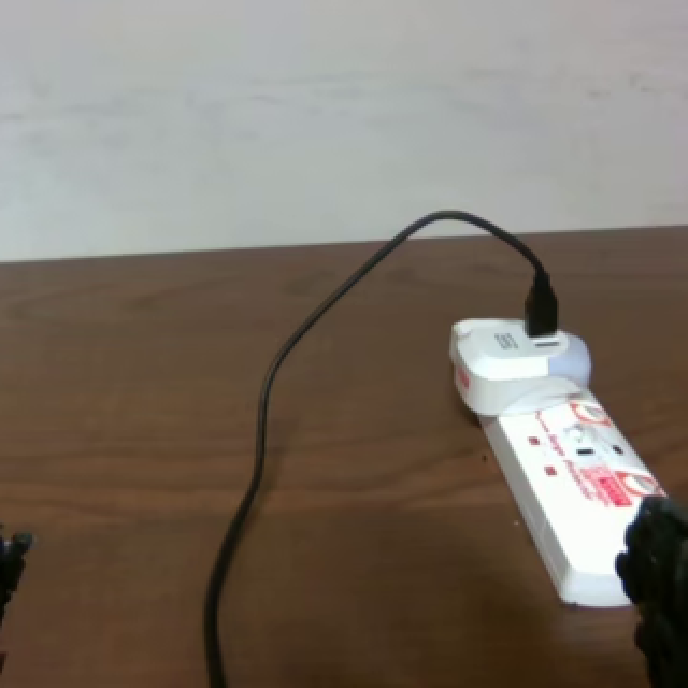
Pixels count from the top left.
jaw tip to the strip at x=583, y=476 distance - 24.2 centimetres.
